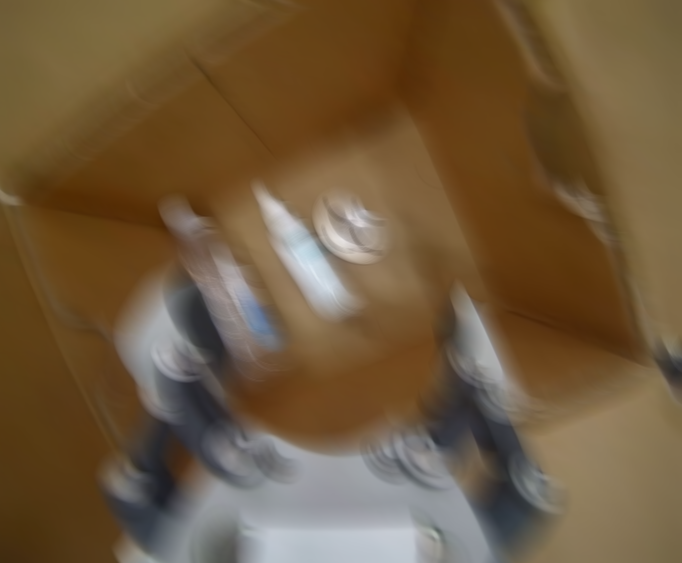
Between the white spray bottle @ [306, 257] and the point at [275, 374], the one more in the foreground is the white spray bottle @ [306, 257].
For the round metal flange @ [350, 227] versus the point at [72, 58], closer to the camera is the point at [72, 58].
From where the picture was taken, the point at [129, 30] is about 112 mm away.
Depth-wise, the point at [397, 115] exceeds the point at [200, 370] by 183 mm.
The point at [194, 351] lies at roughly 80 mm from the camera.
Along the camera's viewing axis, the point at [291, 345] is 291 mm out.
